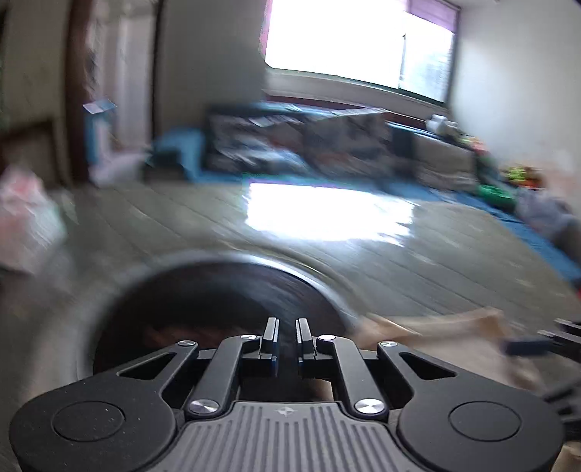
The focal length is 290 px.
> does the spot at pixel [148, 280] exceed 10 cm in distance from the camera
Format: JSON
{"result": true}
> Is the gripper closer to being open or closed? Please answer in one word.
Closed
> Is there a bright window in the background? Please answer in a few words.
Yes, there is.
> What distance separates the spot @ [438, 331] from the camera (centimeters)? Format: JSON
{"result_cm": 22.9}
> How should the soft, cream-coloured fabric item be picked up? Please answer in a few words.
Pinch a raised fold gently.
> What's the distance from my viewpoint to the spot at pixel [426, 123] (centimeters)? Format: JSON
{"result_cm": 229.8}
